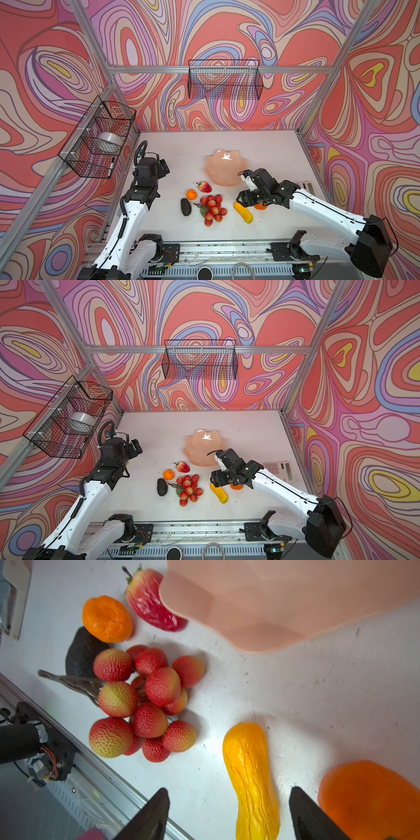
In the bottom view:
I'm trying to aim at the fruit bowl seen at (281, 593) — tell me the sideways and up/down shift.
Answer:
Right 5.8 centimeters / up 10.4 centimeters.
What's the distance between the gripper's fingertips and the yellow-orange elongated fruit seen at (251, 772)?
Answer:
6.7 centimeters.
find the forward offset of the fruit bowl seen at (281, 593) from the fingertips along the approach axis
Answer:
13.4 centimeters.
